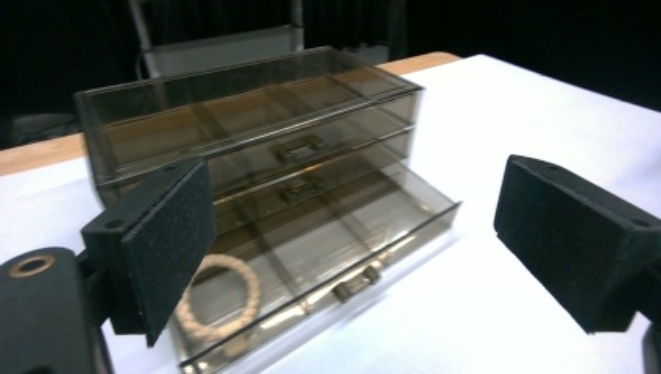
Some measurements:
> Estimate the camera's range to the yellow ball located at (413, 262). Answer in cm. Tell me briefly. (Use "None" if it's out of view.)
None
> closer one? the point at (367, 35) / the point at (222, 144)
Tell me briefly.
Looks like the point at (222, 144).
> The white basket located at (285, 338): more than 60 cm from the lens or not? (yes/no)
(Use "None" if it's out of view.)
None
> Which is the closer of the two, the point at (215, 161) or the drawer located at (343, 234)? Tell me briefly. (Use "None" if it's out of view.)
The point at (215, 161) is nearer.
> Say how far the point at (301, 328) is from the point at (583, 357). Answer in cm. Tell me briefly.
My estimate is 18.0 cm.
